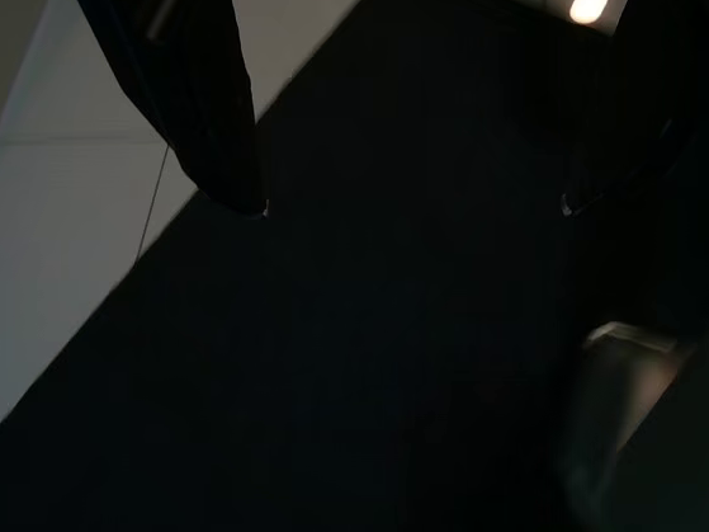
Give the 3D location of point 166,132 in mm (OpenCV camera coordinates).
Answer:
(-29, -20, 78)

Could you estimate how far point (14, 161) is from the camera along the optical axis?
2.831 ft

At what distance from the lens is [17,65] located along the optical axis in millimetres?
916

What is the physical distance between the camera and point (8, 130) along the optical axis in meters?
0.88

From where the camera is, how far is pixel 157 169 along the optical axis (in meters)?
0.81

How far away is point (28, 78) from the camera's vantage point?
0.92 meters

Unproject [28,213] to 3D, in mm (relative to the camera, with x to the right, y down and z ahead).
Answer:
(-529, -84, 829)

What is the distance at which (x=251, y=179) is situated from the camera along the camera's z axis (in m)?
0.10

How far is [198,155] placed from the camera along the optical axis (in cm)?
8.3

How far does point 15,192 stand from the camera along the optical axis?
0.84 meters

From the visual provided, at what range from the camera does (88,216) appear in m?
0.81
